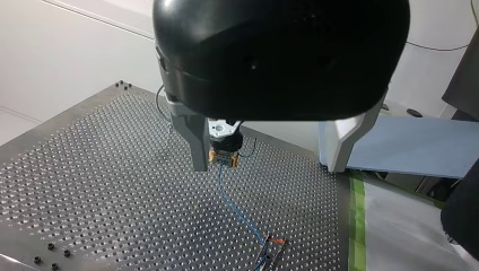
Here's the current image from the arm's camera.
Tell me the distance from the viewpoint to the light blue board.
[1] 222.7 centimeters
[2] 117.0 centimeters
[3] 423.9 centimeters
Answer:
2
